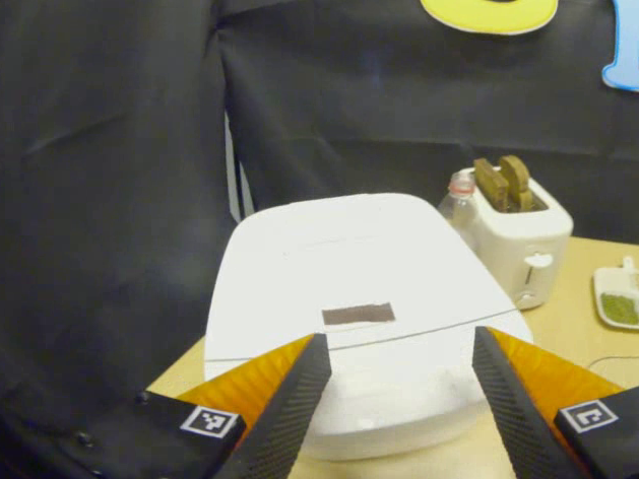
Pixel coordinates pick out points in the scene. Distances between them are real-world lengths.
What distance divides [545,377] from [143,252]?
81.0 cm

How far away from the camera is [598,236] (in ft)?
1.981

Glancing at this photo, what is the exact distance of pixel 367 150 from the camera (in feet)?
2.467

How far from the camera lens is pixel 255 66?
0.732 meters

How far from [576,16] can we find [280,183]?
909 millimetres

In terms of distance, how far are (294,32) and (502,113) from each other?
1.771 feet

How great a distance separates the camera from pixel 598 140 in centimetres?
47.4

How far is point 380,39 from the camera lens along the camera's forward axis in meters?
0.566

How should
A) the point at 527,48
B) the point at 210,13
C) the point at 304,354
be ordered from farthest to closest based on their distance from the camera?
the point at 210,13 > the point at 527,48 > the point at 304,354

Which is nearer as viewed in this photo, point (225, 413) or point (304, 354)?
point (225, 413)

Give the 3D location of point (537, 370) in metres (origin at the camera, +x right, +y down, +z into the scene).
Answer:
(0.075, 0.059, 0.090)

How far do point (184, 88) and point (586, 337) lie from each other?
39.70 inches

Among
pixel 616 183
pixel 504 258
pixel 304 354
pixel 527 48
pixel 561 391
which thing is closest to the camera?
pixel 561 391

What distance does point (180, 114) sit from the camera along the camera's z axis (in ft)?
2.309

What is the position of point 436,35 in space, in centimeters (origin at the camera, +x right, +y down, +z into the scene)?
(21.8, -47.8, 50.8)

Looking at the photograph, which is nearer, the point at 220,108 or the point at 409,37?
the point at 409,37

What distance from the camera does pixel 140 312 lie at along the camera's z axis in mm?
721

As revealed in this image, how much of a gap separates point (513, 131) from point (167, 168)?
2.665 ft

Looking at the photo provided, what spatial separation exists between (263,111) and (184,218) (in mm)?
384

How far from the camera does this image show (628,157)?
45.4 cm

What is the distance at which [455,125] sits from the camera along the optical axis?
618 millimetres

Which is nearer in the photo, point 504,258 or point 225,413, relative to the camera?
point 225,413

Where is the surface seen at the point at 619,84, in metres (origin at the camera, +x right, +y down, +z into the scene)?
(0.600, -0.353, 0.373)
